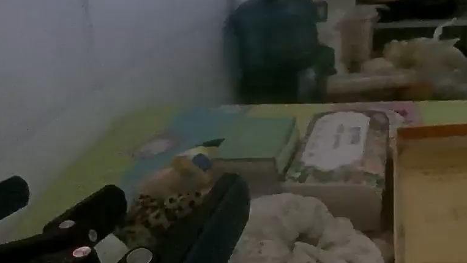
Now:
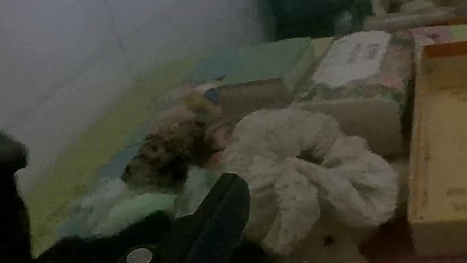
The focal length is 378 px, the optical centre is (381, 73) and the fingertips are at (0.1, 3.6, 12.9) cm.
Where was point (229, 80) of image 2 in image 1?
[222, 152]
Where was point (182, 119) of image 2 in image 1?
[175, 186]
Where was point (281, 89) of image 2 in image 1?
[273, 167]
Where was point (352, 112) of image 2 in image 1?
[340, 195]
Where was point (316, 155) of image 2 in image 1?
[312, 236]
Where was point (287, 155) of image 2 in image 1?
[290, 238]
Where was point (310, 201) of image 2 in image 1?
out of view
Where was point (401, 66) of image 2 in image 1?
[381, 151]
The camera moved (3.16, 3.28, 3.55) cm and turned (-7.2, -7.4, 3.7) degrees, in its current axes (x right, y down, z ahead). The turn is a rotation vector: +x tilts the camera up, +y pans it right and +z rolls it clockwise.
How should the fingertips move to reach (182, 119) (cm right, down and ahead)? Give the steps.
Same point in image 1: (175, 186)
Lens distortion: too large to triangulate
Estimated depth ≈ 31.9 cm
Right of the camera ≈ -18.8 cm
Down from the camera ≈ 4.3 cm
From the fingertips = (right, down, depth) - fingertips = (-18.8, 4.3, 31.9) - (0.1, 3.6, 12.9) = (-18.9, 0.7, 19.0) cm
If I closed now, would that point be between the fingertips? no
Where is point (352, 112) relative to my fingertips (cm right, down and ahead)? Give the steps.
Same point in image 1: (340, 195)
Lens distortion: small
Without the rotation = (340, 195) rotated by (7.2, 7.4, -3.7) degrees = (396, 145)
Shift in x = 396 - 352 = 44 px
Pixels from centre = 396 - 381 = 15 px
Depth = (focal length · move right - pixels from centre · move ahead) / shift = (378 · 3.16 - 15 · 3.55) / 44 = (1194.48 - 53.25) / 44 = 1141.23 / 44 = 25.9 cm
Right of the camera = (x - centre x) · depth / focal length = (352 - 381) · 25.9 / 378 = -2.0 cm
Down from the camera = (y - centre y) · depth / focal length = (112 - 73) · 25.9 / 378 = 2.7 cm
From the fingertips = (right, down, depth) - fingertips = (-2.0, 2.7, 25.9) - (0.1, 3.6, 12.9) = (-2.1, -0.9, 13.0) cm
If I closed now, would that point be between the fingertips? no
